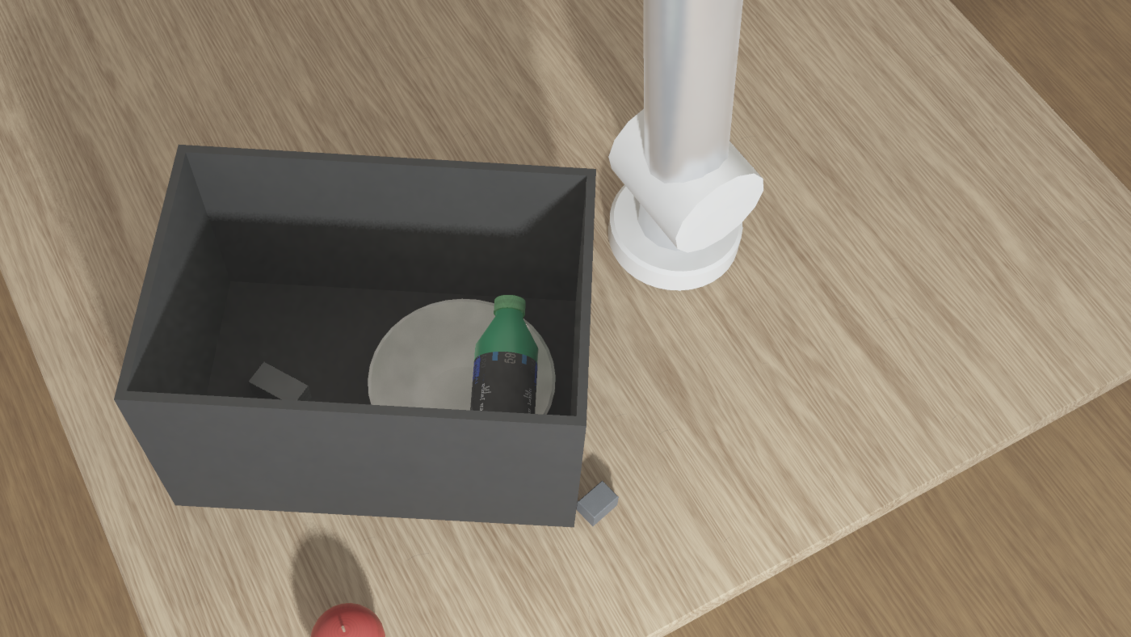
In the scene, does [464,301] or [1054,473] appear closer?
[464,301]

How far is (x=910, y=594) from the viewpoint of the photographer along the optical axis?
1853 millimetres

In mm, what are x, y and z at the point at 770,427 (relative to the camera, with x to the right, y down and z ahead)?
(206, 109, 1276)

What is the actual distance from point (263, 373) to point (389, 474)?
20.8 cm

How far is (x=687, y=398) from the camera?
1289mm

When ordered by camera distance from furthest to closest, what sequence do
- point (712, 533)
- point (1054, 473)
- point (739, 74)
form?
point (1054, 473) > point (739, 74) > point (712, 533)

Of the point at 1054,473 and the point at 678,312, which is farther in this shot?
the point at 1054,473

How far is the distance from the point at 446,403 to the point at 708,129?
37.4 centimetres

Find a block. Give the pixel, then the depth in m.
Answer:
[597, 503], 1.202 m

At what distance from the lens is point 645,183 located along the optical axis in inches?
49.76

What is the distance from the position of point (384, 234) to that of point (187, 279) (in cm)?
19.2

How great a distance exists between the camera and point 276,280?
1330 mm

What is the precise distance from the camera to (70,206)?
1.380 m

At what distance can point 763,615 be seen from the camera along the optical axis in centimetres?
182.8

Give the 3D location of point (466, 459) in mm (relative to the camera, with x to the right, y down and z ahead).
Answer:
(-85, 121, 1090)

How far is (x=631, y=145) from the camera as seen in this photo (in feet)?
4.163

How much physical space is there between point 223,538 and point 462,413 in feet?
1.047

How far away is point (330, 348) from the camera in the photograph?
1.299 metres
